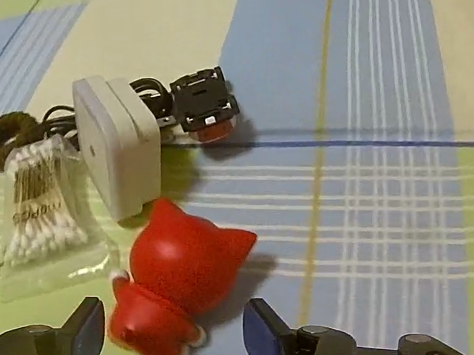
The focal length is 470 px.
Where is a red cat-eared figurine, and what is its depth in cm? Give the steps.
Pixel: (187, 261)
Edge pixels: (137, 351), (205, 219)
Size in pixels = sqrt((205 - 137)^2 + (351 - 219)^2) = 148 px
Physical size: about 6.3 cm
Distance = focal length * physical size / size in pixels = 470 * 6.3 / 148 = 20.0 cm
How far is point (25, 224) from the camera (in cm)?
25.5
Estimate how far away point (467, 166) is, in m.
0.209
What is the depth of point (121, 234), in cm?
25.6
